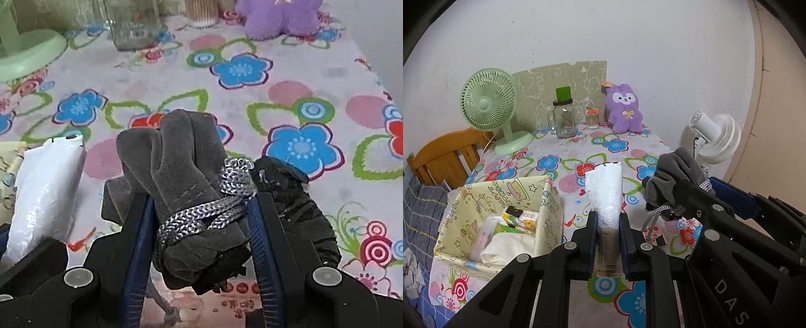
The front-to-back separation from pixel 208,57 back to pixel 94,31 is 13.9 centimetres.
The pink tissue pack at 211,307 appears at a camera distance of 25.3 centimetres.
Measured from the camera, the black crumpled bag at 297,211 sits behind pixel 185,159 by 16.1 centimetres.
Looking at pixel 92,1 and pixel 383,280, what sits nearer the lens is pixel 383,280.
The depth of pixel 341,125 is 38.8 centimetres.
